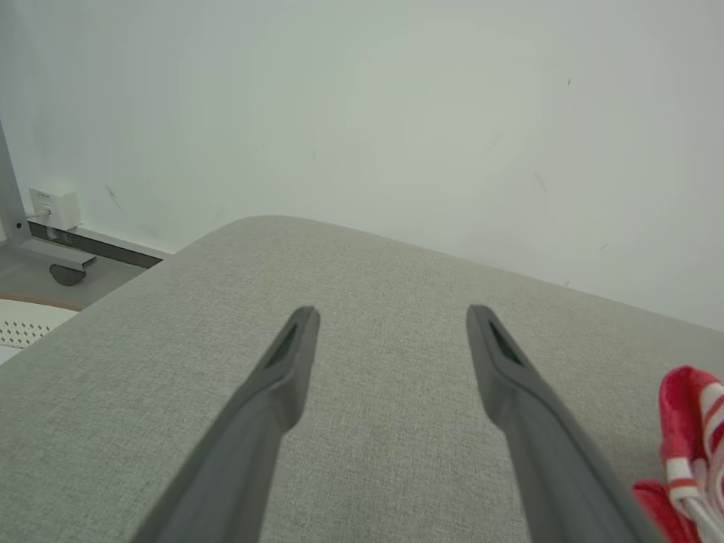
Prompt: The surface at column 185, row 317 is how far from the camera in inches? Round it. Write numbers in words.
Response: twelve inches

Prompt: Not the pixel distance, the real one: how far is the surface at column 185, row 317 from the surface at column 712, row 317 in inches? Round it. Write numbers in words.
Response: thirty-seven inches

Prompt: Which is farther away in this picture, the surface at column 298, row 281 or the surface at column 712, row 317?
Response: the surface at column 712, row 317

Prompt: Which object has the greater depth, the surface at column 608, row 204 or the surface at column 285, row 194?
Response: the surface at column 285, row 194

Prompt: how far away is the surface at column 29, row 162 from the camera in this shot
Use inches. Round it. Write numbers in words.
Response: thirty-six inches

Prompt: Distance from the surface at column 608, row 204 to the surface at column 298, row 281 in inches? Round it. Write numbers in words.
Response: twenty-four inches

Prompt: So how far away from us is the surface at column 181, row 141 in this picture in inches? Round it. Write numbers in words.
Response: thirty-one inches

